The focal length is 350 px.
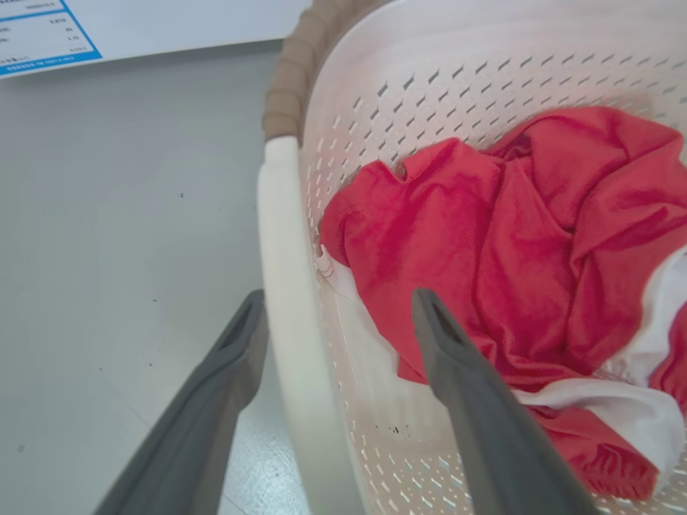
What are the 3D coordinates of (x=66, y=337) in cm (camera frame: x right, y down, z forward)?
(-16.5, 4.8, 20.6)

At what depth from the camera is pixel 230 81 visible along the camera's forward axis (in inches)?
9.18

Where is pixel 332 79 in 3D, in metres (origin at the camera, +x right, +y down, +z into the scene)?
(-0.004, -0.063, 0.120)

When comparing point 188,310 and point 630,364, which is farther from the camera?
point 188,310

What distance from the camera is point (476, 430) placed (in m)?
0.062

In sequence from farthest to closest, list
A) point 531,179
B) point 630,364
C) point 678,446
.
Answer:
point 531,179
point 630,364
point 678,446

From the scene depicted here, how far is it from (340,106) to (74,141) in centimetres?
18.7

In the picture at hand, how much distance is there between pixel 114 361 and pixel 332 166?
0.570 ft

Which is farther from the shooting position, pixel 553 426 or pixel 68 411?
pixel 68 411

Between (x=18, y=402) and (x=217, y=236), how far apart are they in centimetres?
15.0

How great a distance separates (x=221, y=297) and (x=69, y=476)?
0.134 meters

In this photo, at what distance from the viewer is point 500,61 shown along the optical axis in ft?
0.518

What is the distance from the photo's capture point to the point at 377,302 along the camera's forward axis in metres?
0.214

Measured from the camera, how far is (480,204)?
0.678 ft

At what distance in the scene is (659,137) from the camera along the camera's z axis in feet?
0.588

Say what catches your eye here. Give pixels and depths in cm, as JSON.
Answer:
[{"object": "white flat panel", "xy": [191, 21], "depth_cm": 18.7}]

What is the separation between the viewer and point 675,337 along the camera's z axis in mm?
159

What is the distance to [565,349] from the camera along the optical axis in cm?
18.4
